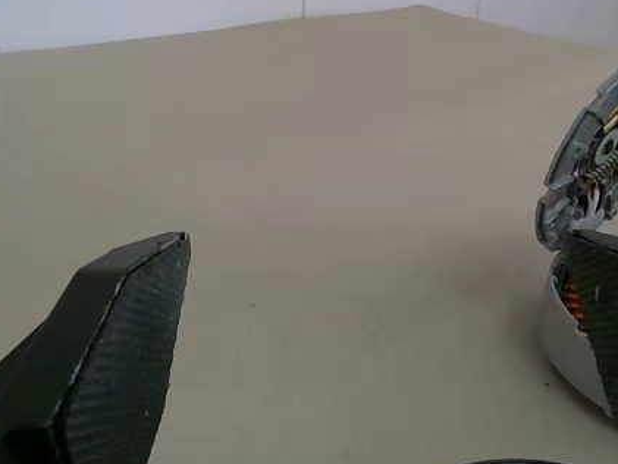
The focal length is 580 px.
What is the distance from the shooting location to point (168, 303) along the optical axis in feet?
0.304

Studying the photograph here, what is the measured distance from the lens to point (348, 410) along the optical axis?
20.2 centimetres

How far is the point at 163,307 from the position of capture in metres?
0.090

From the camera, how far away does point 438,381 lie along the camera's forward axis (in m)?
0.215

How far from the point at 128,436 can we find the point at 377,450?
0.130 meters

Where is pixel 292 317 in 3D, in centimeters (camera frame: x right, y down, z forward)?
(-0.6, 3.5, 24.1)

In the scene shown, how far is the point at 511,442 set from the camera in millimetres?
193

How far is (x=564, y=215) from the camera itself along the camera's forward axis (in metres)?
0.222

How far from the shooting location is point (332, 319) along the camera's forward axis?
0.243 m

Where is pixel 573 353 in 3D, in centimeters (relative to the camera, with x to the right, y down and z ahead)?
(9.4, 4.3, 20.6)

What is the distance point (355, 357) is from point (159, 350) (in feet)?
0.478

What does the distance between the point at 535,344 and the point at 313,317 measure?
9.0cm

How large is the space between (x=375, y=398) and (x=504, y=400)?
0.046 metres

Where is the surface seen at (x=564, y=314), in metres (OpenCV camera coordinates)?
(0.092, 0.030, 0.209)

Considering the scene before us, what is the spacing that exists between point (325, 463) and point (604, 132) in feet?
0.494

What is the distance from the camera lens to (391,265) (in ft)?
0.911

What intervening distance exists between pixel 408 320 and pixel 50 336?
0.631ft

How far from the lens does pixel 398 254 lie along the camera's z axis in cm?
28.5
